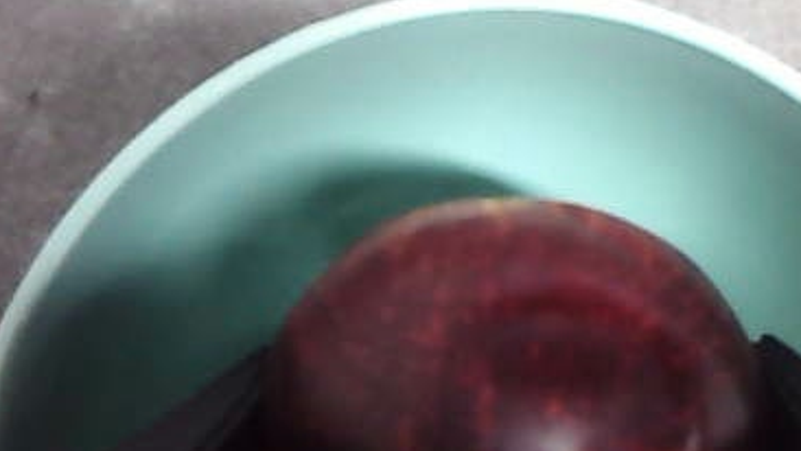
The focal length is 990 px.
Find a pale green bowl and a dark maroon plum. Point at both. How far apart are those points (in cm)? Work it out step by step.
Pale green bowl: pixel (613, 103), depth ~ 14.4 cm
Dark maroon plum: pixel (515, 392), depth ~ 9.1 cm
Difference in the image plane ~ 3.1 cm
Depth difference = 14.4 - 9.1 = 5.3 cm
Total distance = sqrt(difference in the image plane**2 + depth difference**2) = sqrt(3.1**2 + 5.3**2) = 6.1 cm
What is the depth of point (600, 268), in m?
0.101
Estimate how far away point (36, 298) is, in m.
0.110
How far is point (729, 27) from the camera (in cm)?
18.7
